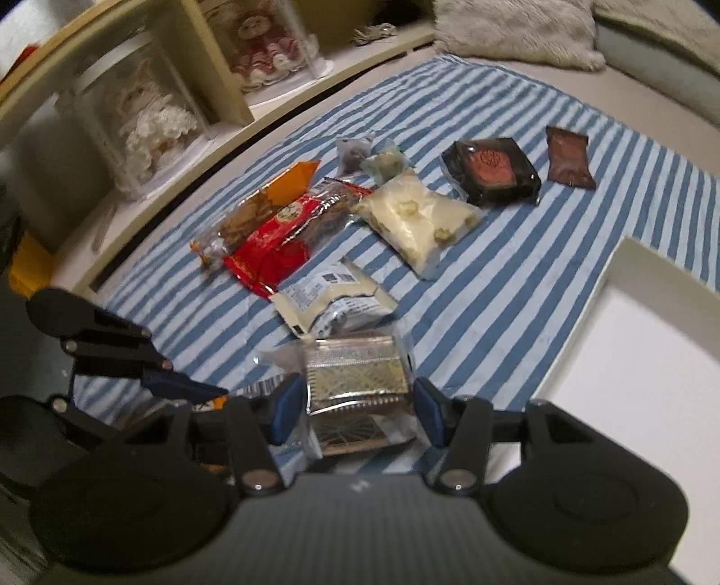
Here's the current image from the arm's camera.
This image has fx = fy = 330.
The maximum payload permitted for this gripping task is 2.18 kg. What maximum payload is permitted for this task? The maximum permitted payload is 2.18 kg.
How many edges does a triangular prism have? Nine edges
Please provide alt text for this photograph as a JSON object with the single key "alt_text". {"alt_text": "A black robotic gripper in front of a clear-wrapped packet, with other assorted packets and a white open container nearby."}
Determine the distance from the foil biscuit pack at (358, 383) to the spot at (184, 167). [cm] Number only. 44.6
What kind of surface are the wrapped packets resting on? A striped cloth
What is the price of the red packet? The photo cannot show its price.
